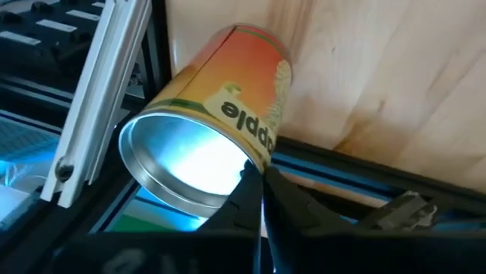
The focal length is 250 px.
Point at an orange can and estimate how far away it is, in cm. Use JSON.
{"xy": [218, 121], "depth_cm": 9.3}
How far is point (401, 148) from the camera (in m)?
0.179
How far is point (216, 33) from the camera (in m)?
0.151
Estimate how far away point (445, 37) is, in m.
0.127
